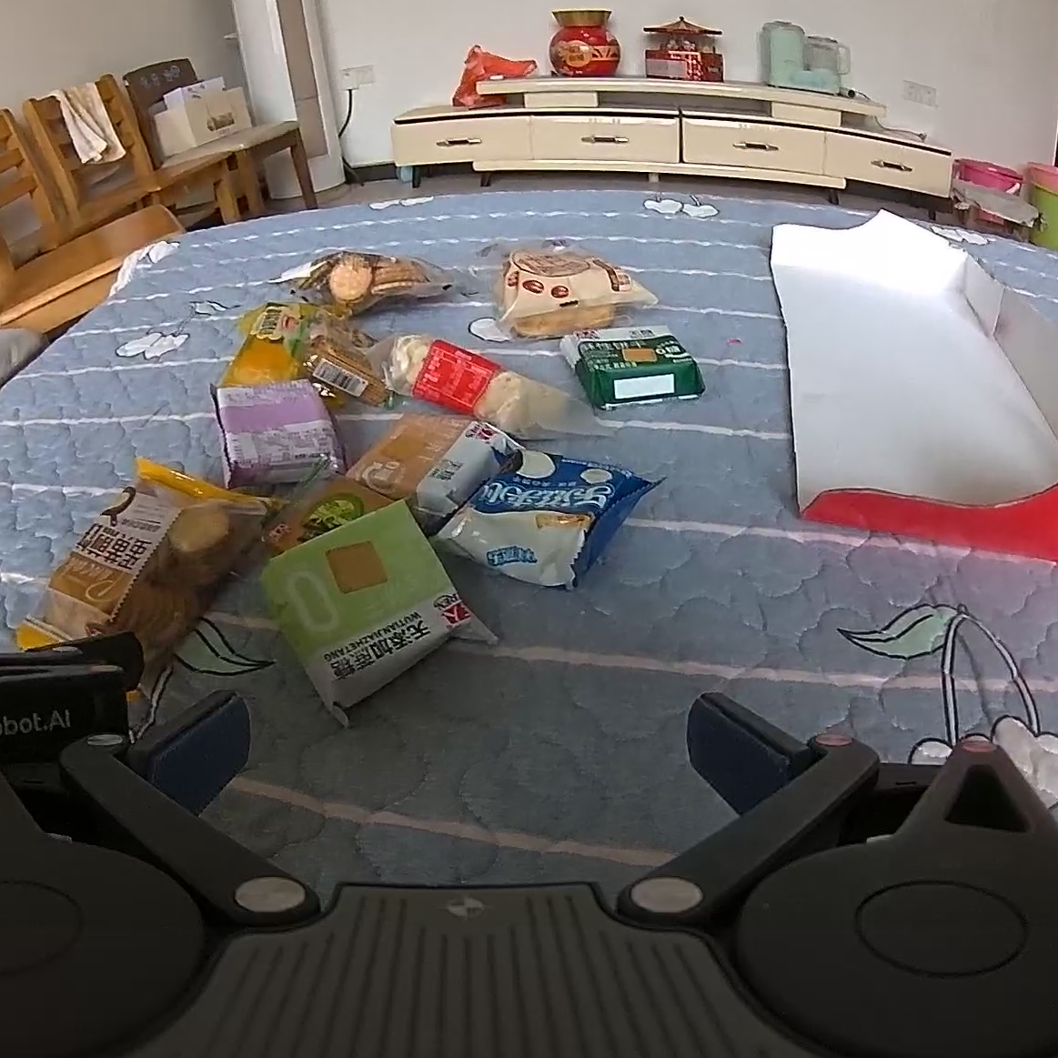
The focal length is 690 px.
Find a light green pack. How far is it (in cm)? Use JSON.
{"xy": [366, 597], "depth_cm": 20.9}
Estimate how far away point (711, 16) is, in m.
1.821
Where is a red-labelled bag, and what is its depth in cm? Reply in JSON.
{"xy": [484, 387], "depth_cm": 28.2}
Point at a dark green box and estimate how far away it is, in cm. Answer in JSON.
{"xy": [639, 369], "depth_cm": 29.6}
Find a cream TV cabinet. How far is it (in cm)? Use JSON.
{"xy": [675, 142], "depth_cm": 202.9}
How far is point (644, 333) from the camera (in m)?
0.319
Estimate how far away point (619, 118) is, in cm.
203.1
